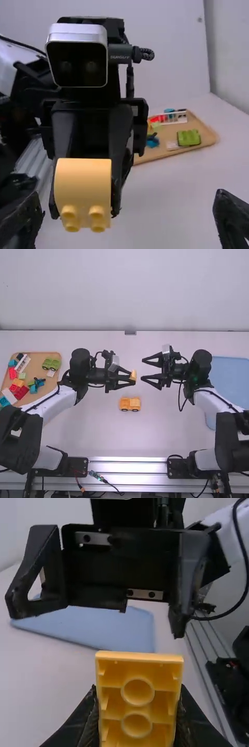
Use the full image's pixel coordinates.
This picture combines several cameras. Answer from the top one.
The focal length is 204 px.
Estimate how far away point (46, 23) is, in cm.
71.3
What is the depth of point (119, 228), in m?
0.402
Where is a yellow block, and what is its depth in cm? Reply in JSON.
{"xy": [82, 186], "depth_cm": 11.3}
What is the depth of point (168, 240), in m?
0.355
